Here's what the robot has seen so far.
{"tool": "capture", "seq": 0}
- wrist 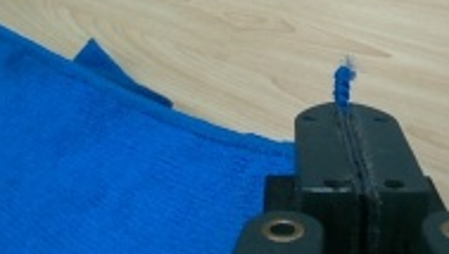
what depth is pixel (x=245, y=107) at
12.1 inches.
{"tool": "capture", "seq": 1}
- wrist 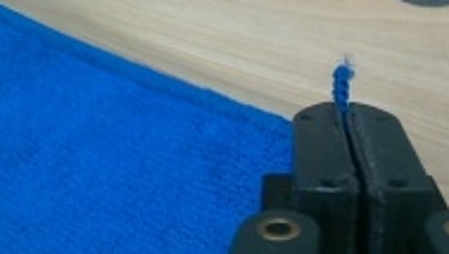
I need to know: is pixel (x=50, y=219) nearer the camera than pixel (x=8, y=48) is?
Yes.
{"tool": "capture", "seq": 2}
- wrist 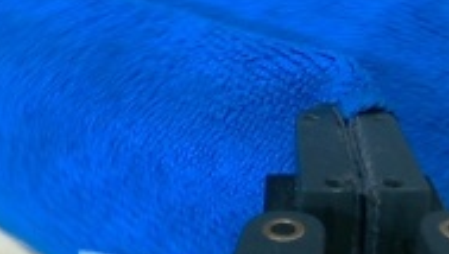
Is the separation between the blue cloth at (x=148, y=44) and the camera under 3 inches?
No.
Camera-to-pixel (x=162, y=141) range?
5.6 inches.
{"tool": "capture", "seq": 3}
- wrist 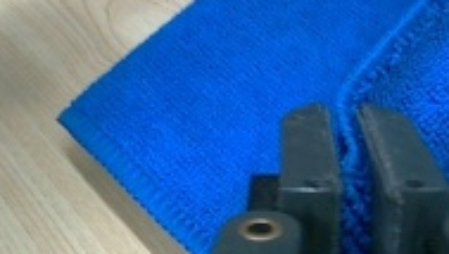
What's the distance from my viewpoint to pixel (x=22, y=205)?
6.9 inches.
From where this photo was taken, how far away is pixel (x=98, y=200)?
6.6 inches.
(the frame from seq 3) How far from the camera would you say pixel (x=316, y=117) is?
3.9 inches.
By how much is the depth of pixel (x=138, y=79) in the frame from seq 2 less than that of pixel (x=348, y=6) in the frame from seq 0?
8.2 inches.
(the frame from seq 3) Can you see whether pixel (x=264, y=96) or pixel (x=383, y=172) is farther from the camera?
Pixel (x=264, y=96).
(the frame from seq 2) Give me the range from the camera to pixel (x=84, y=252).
5.5 inches.
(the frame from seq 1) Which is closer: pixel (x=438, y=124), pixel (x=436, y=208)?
Pixel (x=436, y=208).
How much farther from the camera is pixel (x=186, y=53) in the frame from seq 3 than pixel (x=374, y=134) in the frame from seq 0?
3.2 inches.
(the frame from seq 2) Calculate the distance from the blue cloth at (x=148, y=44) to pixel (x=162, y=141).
1.3 inches.
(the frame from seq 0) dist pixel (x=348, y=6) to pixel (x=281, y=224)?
12.5 inches.
